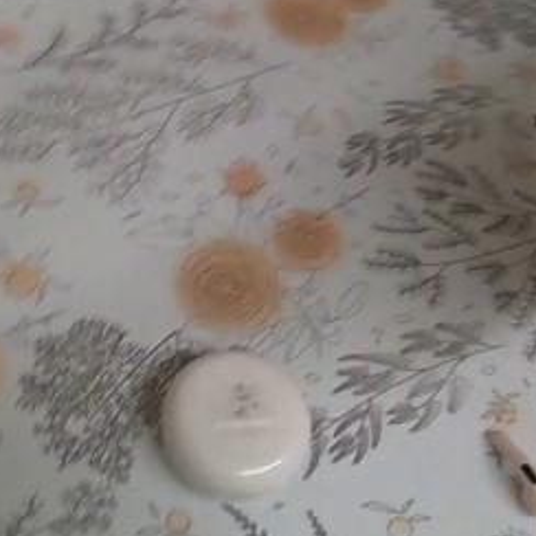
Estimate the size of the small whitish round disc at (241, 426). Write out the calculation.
True size ≈ 4.9 cm
Edge pixels: (161, 426), (310, 426)
Size in pixels = 310 − 161 = 149 px
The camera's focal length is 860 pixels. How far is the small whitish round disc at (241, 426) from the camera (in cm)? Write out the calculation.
Distance from the camera = focal length × true size ÷ size in pixels = 860 × 4.9 ÷ 149 = 28.3 cm
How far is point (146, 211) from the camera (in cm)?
34.8
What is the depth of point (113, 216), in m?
0.343
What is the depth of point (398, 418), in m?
0.306
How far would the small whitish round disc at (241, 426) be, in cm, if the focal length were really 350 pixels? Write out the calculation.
Distance from the camera = focal length × true size ÷ size in pixels = 350 × 4.9 ÷ 149 = 11.5 cm
